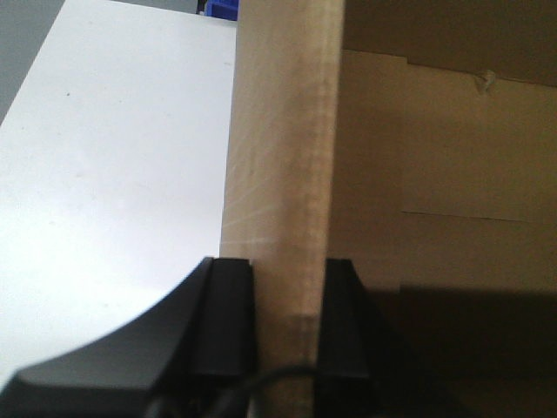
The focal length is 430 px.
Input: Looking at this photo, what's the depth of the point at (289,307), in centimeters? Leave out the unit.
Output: 8
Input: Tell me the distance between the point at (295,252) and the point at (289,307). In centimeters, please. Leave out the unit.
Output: 1
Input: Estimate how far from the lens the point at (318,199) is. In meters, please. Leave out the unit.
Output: 0.08
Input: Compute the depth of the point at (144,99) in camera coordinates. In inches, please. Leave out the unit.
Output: 23
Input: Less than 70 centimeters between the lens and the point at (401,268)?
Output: Yes
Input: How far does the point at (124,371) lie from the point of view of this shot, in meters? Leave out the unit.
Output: 0.06
